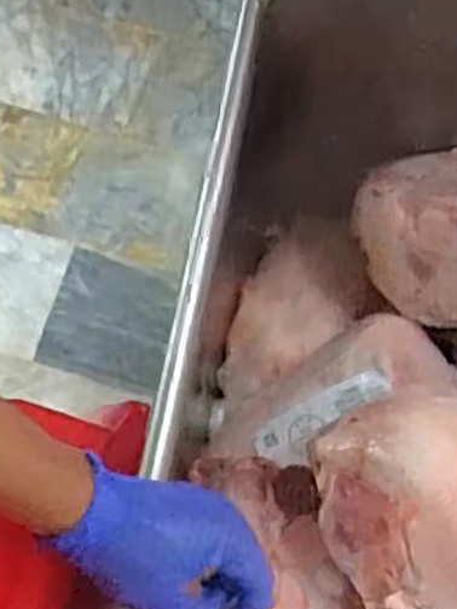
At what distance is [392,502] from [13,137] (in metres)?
1.08

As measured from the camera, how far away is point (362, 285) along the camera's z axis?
3.287 ft

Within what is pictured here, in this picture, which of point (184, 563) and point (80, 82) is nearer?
point (184, 563)

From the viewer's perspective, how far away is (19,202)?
1457mm

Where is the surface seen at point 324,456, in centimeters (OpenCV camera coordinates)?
(7.3, 11.5, 66.9)

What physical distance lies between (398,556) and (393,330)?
1.264ft

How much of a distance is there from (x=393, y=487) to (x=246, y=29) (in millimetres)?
374

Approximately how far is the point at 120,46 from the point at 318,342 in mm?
766

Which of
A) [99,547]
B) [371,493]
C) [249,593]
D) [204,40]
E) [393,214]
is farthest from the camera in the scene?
[204,40]

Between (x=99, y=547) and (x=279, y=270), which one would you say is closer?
(x=99, y=547)

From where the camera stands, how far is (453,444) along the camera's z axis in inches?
24.46

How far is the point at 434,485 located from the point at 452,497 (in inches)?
0.58

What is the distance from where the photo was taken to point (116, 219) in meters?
1.44

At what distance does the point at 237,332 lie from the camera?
1023mm

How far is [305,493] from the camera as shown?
726mm

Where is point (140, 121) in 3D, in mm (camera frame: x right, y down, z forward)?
(-140, -294, 1490)

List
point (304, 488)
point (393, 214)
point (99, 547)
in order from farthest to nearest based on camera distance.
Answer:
1. point (393, 214)
2. point (304, 488)
3. point (99, 547)

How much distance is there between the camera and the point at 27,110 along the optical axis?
5.021 ft

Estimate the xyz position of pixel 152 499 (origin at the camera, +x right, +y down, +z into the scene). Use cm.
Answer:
(-4.3, 11.2, 50.7)

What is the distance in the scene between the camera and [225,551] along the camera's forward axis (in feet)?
1.66

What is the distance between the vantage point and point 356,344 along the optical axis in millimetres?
931

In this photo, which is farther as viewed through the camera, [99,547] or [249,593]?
[249,593]

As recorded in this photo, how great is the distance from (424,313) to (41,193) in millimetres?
742
